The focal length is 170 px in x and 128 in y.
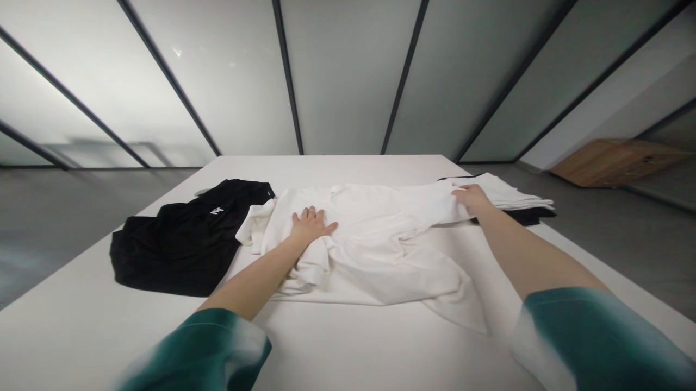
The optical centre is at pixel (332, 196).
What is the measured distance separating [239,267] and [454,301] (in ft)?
1.439

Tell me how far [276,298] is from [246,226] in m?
0.217

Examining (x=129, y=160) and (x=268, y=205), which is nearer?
(x=268, y=205)

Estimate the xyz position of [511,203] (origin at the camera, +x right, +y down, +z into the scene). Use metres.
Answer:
(0.475, 0.024, 0.450)

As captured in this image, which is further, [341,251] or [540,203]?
[540,203]

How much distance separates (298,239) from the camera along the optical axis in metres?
0.378

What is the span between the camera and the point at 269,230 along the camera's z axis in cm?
44.5

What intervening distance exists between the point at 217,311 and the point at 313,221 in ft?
0.919

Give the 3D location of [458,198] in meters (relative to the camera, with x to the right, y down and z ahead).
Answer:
(0.355, 0.009, 0.477)

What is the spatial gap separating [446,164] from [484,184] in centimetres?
29.5

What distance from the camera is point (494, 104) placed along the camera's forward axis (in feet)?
5.405

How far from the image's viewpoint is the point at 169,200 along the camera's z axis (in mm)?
590

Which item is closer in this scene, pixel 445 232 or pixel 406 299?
pixel 406 299

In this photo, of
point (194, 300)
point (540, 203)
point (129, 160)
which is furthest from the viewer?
point (129, 160)

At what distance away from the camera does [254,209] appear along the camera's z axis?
45.6 cm

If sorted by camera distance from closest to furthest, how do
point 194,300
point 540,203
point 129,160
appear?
point 194,300
point 540,203
point 129,160

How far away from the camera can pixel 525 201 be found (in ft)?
1.501

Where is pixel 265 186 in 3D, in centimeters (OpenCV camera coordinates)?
(-26.2, -5.0, 65.5)

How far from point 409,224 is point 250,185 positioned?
1.943 feet

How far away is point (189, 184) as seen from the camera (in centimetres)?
67.6

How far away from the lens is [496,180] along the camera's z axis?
0.566 meters

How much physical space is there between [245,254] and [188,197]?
397 mm

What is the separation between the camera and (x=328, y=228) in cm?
44.7
